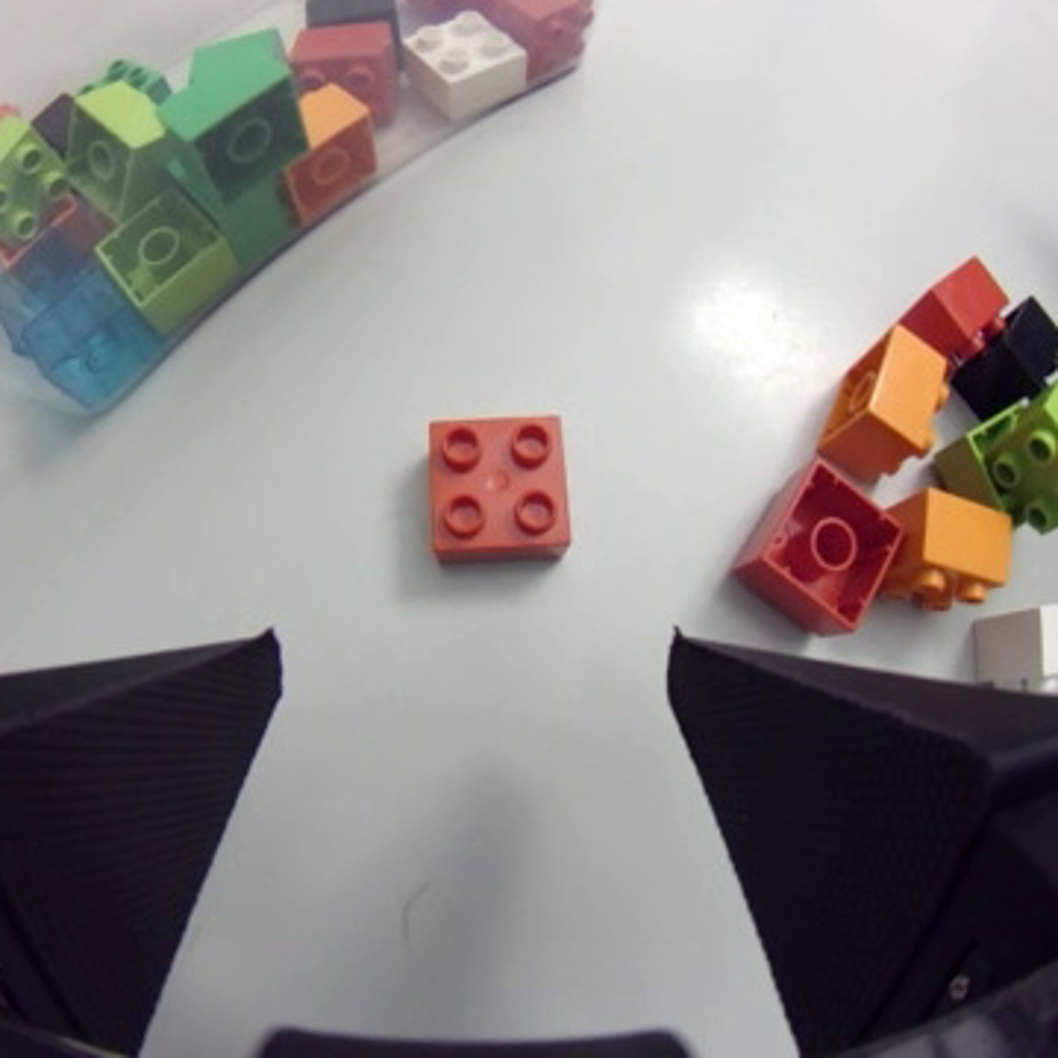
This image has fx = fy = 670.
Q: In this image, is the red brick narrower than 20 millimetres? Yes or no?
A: no
